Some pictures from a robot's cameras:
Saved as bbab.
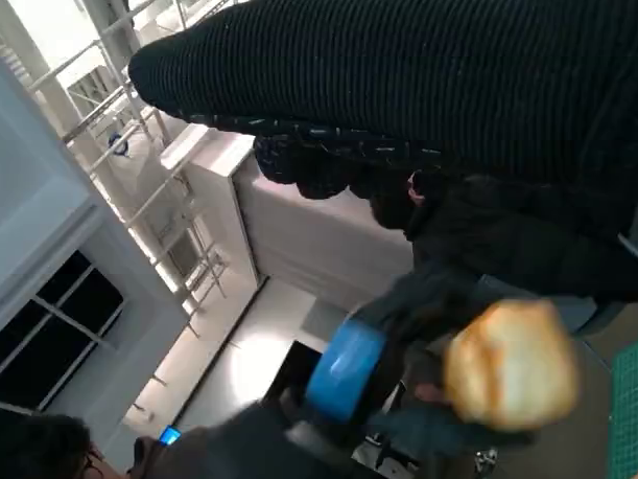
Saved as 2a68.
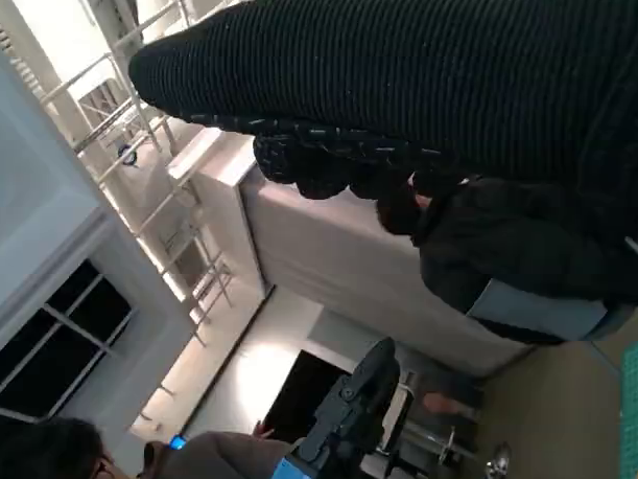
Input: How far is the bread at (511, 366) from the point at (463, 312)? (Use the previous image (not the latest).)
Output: Approx. 0.060 metres
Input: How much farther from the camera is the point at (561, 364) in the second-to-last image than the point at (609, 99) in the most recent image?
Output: 0.138 metres
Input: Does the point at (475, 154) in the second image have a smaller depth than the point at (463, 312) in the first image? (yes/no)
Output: Yes
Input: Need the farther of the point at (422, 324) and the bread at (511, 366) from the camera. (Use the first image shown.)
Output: The point at (422, 324)
